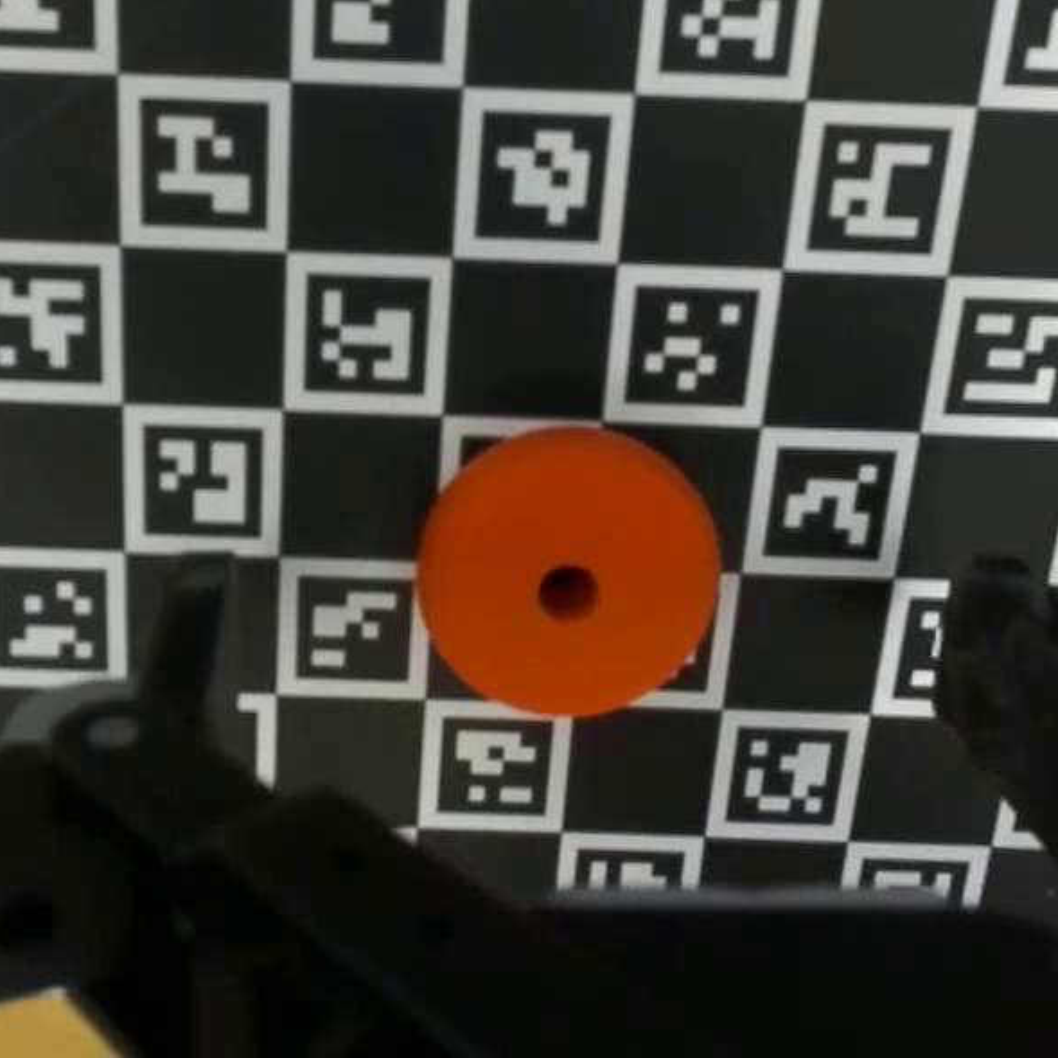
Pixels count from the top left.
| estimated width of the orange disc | 3.7 centimeters |
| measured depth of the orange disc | 15.7 centimeters |
